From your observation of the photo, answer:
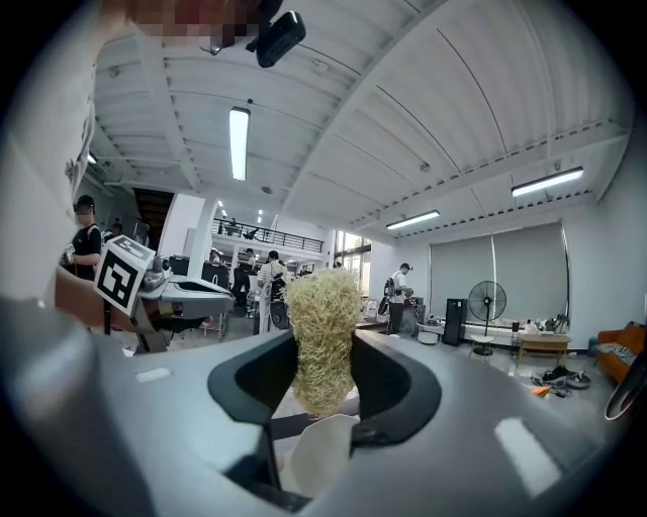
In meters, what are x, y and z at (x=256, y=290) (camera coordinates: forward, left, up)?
(3.164, 1.561, -0.772)

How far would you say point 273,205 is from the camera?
3.121m

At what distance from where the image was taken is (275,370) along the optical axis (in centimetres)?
6.8

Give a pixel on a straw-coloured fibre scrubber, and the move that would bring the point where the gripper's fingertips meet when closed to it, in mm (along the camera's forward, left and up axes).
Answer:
[325,332], offset (-22, -6, 7)

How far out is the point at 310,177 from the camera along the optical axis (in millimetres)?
2304

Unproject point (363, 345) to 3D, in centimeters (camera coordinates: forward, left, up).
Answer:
(7.8, -2.1, -5.1)

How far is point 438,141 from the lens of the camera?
1257 millimetres

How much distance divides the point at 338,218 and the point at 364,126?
2550mm

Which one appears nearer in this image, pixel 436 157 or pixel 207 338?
pixel 436 157

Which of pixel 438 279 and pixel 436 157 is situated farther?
pixel 438 279

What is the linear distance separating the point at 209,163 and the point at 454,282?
560.7 centimetres

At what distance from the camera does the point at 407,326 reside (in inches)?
136.09

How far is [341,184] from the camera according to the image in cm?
242.9

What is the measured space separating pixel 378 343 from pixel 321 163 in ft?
7.659

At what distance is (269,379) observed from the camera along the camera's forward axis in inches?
2.48

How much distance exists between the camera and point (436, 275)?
11.611 ft

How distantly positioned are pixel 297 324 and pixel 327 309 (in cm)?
2.1

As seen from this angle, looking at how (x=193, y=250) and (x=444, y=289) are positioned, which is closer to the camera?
(x=193, y=250)
